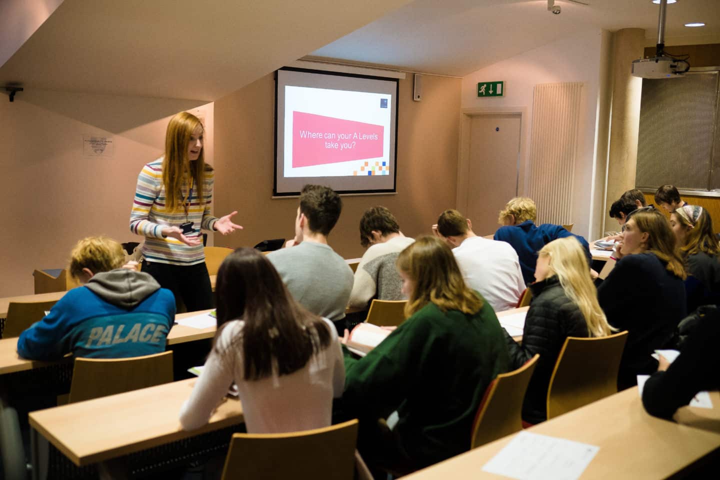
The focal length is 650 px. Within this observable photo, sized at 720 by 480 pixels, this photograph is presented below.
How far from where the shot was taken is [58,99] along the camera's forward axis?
196 inches

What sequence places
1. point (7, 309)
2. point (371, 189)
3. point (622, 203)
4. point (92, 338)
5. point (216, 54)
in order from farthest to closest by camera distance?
point (371, 189)
point (622, 203)
point (216, 54)
point (7, 309)
point (92, 338)

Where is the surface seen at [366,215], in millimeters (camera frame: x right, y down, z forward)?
(40, -148, 3885)

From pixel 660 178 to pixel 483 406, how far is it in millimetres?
7346

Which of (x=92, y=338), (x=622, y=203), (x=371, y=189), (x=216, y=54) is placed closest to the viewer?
(x=92, y=338)

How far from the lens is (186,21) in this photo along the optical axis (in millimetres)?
4117

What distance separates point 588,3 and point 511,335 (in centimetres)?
498

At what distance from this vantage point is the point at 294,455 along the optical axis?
1.64 metres

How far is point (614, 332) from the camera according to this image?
2.93m

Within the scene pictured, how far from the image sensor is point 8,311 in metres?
3.14

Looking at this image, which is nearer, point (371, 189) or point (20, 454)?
point (20, 454)

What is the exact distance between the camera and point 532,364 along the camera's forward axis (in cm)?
221

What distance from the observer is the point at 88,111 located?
5.10m

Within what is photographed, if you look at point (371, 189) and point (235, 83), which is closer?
point (235, 83)

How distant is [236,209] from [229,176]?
1.19 ft

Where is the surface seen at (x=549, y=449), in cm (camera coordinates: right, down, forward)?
(49, 55, 169)

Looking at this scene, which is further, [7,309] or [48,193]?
[48,193]

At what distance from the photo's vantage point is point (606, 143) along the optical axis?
8.16 metres

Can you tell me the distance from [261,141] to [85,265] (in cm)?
457

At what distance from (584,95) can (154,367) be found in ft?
22.9

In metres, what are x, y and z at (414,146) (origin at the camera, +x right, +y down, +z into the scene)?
(0.74, -1.26, 8.75)

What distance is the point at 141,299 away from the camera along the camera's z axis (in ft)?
8.15

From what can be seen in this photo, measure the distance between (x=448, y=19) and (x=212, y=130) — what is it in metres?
2.77
